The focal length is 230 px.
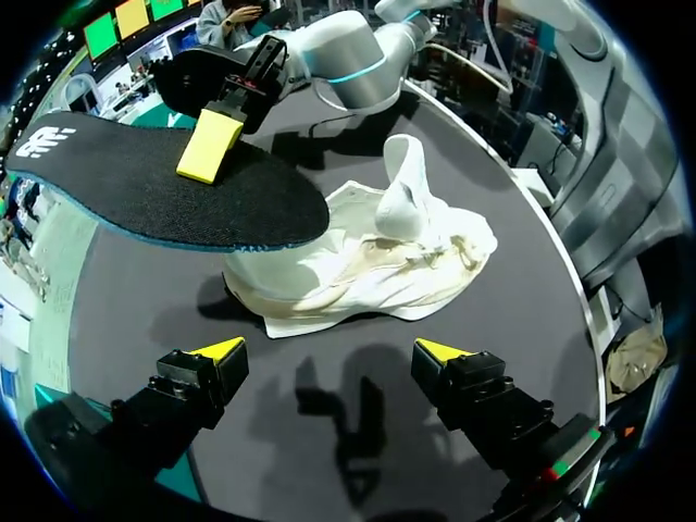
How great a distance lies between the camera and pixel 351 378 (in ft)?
0.693

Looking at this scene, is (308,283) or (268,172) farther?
(308,283)

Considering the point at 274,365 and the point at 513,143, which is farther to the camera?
the point at 513,143

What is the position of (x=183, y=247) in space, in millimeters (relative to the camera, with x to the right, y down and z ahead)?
(-63, -5, 76)

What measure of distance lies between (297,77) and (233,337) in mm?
319

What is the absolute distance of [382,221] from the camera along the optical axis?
136 millimetres

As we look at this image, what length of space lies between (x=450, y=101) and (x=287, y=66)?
2.915 meters

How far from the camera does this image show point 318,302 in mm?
173

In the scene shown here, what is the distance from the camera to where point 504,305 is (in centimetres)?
23.7

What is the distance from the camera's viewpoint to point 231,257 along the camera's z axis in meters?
0.153

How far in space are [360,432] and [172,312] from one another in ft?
0.913

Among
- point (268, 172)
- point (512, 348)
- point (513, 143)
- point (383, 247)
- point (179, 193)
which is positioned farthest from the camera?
point (513, 143)

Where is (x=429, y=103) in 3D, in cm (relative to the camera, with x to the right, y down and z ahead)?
(26.0, -46.2, 52.8)

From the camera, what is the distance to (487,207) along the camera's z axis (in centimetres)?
31.7

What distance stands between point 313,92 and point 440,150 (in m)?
0.448

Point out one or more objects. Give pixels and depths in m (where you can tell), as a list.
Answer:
- insole [143, 185]
- shoe [359, 273]: 0.170 m
- padded white tongue [405, 190]: 0.123 m

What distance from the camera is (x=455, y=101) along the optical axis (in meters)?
2.091

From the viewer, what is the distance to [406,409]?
0.627ft
